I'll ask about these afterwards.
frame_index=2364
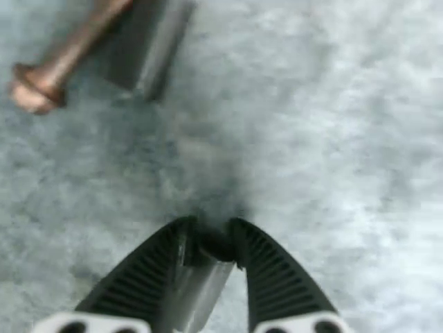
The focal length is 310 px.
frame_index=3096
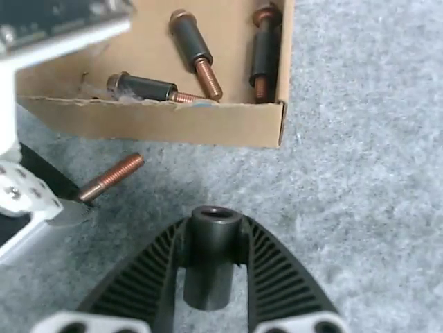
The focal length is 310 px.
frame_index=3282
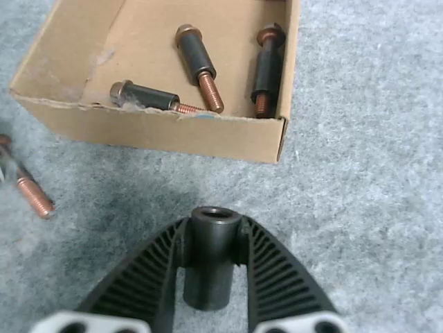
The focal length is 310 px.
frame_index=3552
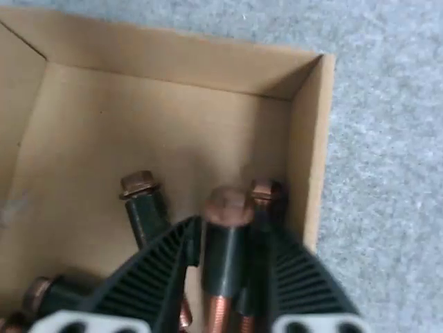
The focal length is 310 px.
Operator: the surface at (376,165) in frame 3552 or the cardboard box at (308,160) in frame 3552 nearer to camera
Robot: the cardboard box at (308,160) in frame 3552
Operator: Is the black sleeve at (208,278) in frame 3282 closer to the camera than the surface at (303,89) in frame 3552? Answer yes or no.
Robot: yes
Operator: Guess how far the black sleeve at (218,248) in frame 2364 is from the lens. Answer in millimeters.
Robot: roughly 116 mm
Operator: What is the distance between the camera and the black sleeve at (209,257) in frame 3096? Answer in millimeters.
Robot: roughly 116 mm
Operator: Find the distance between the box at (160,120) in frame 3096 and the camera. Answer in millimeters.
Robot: roughly 179 mm
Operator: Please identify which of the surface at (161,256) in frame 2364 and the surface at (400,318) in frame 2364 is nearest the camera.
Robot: the surface at (161,256) in frame 2364
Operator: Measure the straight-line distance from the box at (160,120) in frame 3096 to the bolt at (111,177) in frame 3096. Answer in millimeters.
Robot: roughly 48 mm
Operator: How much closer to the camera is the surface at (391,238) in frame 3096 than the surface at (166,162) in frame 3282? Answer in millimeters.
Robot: 36 mm
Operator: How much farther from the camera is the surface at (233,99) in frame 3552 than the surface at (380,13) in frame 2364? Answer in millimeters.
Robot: 68 mm
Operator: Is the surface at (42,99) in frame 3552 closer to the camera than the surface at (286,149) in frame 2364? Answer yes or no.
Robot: no
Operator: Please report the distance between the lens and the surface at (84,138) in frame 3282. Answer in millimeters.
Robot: roughly 211 mm
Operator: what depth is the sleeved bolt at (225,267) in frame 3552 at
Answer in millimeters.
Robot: roughly 122 mm
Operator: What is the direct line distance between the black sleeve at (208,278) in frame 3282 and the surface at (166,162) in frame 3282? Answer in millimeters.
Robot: roughly 101 mm
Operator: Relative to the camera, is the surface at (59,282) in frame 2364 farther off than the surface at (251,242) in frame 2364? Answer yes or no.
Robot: yes
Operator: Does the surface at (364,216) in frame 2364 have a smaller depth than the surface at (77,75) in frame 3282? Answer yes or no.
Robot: yes
